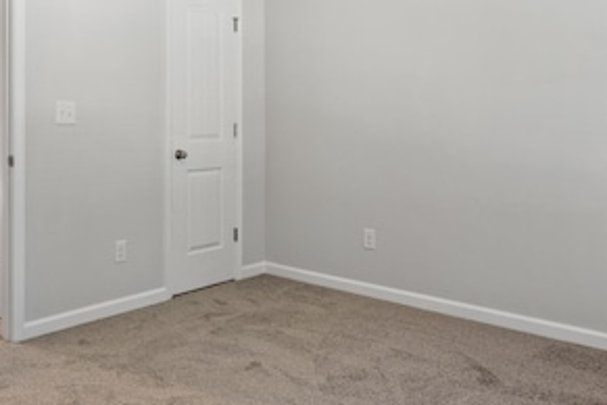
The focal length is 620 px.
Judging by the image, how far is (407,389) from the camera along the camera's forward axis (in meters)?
2.79

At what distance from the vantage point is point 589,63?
3.35m

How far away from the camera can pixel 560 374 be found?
10.1 feet

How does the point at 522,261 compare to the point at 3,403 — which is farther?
the point at 522,261

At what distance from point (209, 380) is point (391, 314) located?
4.77 ft

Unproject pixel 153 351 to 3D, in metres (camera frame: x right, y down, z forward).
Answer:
(-0.74, 0.72, 2.98)

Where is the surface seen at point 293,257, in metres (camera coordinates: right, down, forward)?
(-0.11, 0.38, 4.52)

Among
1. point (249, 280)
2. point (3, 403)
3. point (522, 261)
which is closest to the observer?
point (3, 403)

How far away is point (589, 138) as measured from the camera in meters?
3.39

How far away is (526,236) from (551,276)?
0.23m

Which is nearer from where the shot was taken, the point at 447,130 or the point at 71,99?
the point at 71,99

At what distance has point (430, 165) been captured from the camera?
12.7ft

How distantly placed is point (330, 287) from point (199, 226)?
98cm

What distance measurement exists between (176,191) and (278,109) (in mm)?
1042

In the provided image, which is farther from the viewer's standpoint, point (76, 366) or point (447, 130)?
point (447, 130)

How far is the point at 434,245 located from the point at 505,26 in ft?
4.29

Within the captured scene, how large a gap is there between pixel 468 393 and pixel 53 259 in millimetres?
2062

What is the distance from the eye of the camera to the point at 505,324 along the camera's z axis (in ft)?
12.2

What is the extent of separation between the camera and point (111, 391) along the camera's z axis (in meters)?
2.51

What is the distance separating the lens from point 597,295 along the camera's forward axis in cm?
345

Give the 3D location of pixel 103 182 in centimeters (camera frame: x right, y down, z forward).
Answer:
(-115, -11, 339)

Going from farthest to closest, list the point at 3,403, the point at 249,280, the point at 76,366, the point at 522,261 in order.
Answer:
1. the point at 249,280
2. the point at 522,261
3. the point at 76,366
4. the point at 3,403

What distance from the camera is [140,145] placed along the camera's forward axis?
3593 mm
